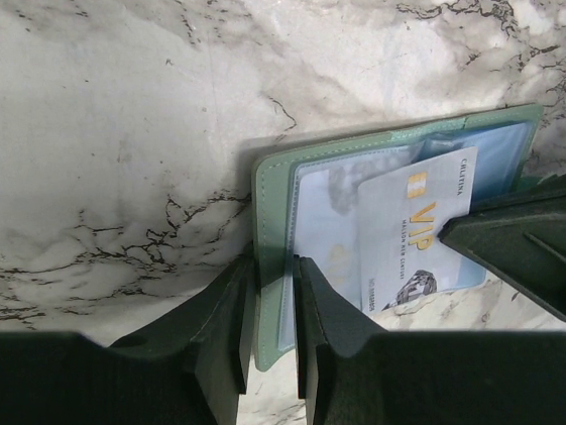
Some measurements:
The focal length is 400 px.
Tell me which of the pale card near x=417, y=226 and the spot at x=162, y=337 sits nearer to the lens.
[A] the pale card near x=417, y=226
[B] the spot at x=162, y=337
B
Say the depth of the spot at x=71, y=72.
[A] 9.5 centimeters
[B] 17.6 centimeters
A
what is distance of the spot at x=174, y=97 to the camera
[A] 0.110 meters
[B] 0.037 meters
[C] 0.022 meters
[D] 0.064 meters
A
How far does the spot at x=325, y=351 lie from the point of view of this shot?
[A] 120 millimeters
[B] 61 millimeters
B
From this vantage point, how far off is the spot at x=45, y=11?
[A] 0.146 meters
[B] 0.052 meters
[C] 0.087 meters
C
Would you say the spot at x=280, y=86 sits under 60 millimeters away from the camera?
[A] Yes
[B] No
B
